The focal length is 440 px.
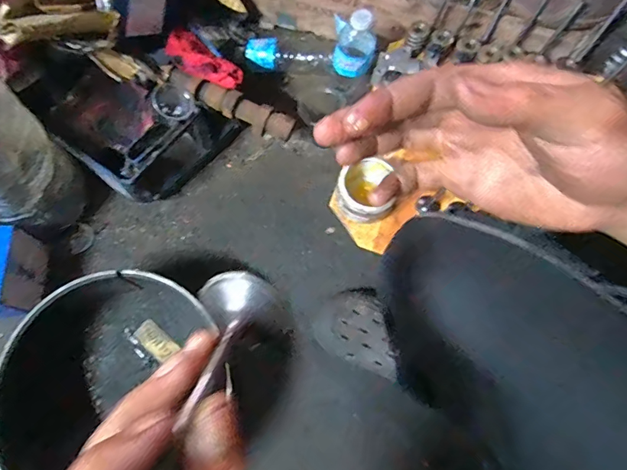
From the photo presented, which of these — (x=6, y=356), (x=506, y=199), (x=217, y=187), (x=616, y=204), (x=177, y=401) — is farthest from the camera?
(x=217, y=187)

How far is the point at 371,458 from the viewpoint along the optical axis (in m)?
0.73

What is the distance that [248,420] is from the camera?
2.257 feet

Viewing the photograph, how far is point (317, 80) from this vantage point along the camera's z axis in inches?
34.92

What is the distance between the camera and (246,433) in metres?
0.68

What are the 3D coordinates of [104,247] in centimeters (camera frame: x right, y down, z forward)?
(-37.9, 2.2, 75.1)

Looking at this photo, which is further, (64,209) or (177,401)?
(64,209)

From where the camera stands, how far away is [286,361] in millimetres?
730

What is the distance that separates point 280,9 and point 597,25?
525 millimetres

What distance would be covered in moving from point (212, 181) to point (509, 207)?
2.022 feet

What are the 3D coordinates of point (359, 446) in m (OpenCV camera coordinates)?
(0.064, 0.325, 0.730)

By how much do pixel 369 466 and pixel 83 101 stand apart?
0.75 meters

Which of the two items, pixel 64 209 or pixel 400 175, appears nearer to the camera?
pixel 400 175

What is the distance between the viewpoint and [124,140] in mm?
687

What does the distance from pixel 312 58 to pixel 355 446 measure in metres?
0.69

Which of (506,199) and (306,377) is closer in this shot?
(506,199)

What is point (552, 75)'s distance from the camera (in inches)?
8.45

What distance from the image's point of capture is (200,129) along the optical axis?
736 millimetres

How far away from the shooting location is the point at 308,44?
0.90 metres

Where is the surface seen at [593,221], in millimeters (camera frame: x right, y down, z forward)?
(141, -8, 250)

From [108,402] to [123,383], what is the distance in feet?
0.12

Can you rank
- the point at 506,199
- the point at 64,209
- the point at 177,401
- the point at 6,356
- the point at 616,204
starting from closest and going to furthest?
the point at 177,401 → the point at 616,204 → the point at 506,199 → the point at 6,356 → the point at 64,209

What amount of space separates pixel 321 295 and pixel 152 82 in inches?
18.29
